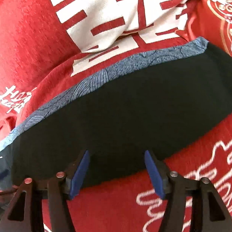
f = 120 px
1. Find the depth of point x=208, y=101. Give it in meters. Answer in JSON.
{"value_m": 0.122}
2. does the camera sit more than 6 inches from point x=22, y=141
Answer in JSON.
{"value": true}
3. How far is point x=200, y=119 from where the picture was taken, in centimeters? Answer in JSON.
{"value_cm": 12.1}
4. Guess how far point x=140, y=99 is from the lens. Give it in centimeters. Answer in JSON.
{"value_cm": 15.1}
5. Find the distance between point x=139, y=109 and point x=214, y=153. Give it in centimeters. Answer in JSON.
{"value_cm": 12.0}
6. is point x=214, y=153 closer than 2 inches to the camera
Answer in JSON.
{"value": false}
